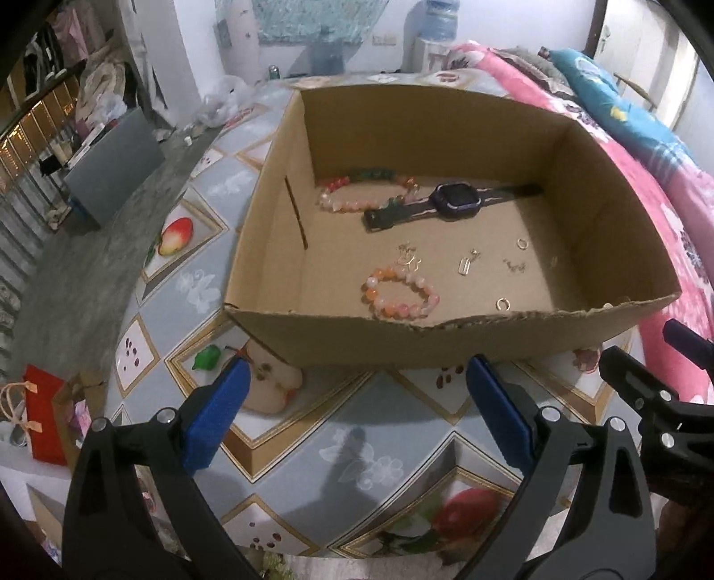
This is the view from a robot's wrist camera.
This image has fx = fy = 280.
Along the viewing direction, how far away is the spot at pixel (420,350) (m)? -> Roughly 0.137 m.
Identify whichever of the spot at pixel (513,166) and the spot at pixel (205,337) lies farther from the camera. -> The spot at pixel (513,166).
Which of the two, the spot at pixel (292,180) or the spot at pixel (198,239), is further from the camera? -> The spot at pixel (198,239).
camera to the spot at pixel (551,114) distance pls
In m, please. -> Roughly 0.197 m.
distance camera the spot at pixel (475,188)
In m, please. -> Roughly 0.284 m.
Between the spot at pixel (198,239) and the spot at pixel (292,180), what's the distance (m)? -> Roughly 0.148 m.
